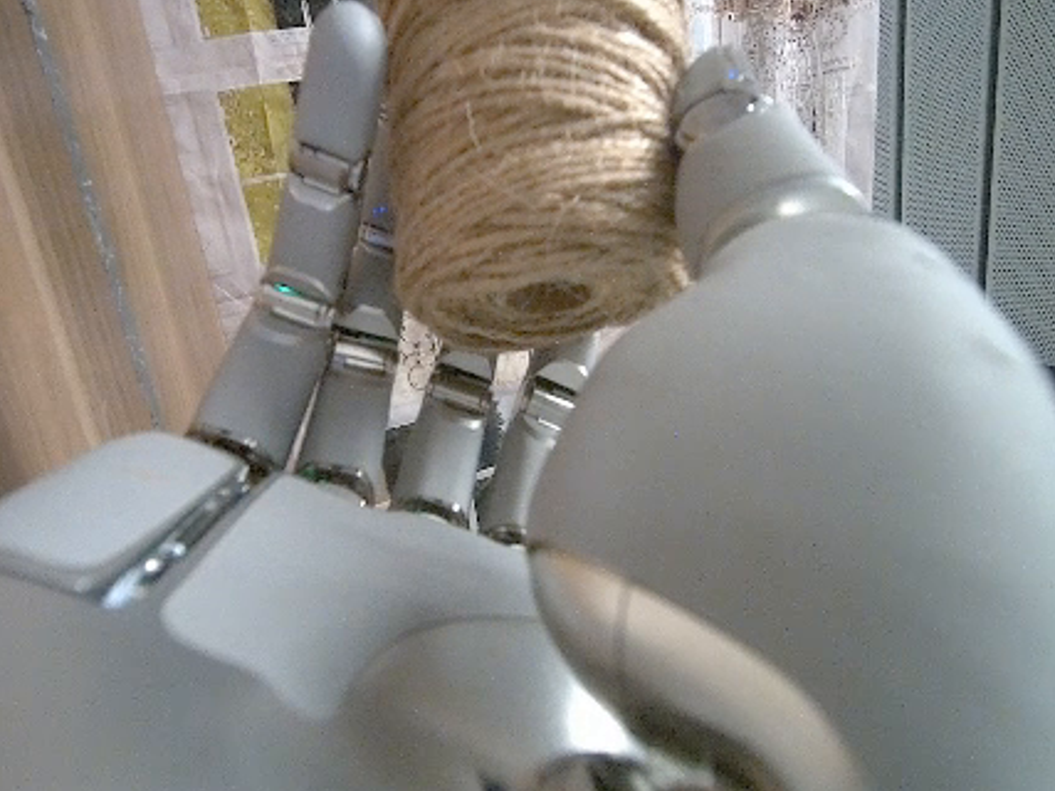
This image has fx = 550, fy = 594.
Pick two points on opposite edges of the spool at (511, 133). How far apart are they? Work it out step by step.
True size ≈ 5.3 cm
Edge pixels: (386, 133), (670, 133)
Size in pixels = 670 − 386 = 284 px
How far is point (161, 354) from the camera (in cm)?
35.4
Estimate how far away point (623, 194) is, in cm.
9.2
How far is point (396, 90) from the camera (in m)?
0.105
